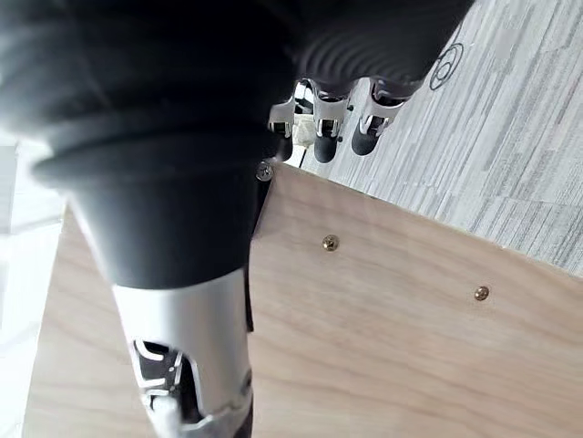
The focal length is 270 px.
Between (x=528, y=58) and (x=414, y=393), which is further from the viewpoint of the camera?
(x=528, y=58)

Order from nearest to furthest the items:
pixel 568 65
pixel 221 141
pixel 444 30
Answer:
pixel 221 141
pixel 444 30
pixel 568 65

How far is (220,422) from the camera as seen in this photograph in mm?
69

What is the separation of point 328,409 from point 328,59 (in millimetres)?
223

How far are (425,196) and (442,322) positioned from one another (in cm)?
123.2

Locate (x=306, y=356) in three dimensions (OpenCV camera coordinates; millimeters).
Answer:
(16, 89, 193)

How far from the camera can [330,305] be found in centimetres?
18.8

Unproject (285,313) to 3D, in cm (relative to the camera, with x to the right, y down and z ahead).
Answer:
(0.1, 5.6, 18.5)

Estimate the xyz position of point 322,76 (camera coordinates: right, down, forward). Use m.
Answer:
(0.011, -0.044, 0.078)

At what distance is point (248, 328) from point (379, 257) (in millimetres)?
131

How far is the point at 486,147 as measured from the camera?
1020 mm

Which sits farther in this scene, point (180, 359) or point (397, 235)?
point (397, 235)

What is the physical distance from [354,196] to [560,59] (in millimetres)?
1174

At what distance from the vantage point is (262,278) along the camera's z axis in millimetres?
179

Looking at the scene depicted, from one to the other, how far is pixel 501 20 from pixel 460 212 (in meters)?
0.861

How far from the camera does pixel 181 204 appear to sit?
0.048 meters

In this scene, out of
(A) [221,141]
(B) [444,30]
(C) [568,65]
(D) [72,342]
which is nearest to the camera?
(A) [221,141]

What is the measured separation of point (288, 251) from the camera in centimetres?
17.8

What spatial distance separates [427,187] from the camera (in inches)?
50.53

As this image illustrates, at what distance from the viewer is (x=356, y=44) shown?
6.6 centimetres

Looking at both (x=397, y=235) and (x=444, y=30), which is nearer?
(x=444, y=30)

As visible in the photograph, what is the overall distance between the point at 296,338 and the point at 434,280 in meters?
0.105

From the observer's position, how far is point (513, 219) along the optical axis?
2.763ft
